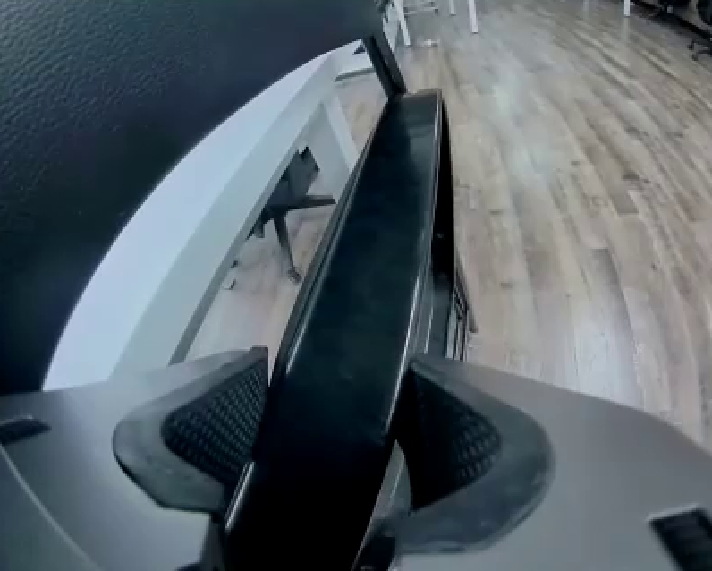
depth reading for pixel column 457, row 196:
0.957 m.
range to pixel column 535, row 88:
0.955 m.
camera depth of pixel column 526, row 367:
0.685 m.
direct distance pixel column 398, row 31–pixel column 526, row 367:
2.594 m.
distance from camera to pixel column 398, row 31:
1.676 m.
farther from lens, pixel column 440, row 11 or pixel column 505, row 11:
Pixel column 440, row 11.
